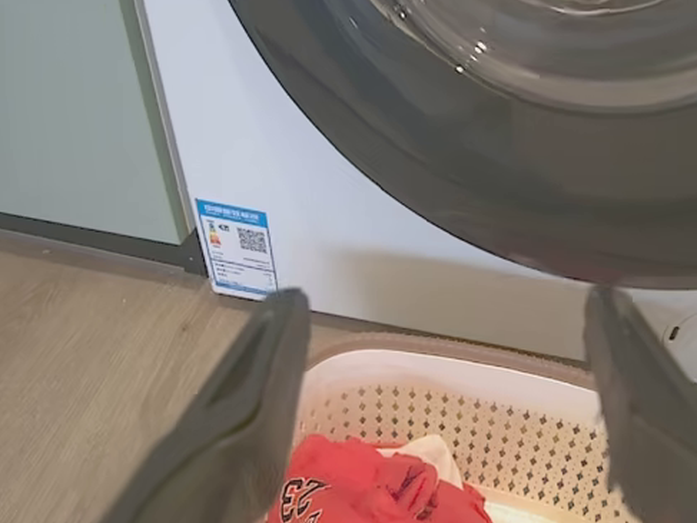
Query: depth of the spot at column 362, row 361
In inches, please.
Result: About 20.5 in.
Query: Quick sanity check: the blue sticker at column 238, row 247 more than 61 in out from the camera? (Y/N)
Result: N
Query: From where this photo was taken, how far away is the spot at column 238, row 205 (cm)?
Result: It's about 64.2 cm away.
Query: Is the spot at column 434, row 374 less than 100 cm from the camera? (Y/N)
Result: Y
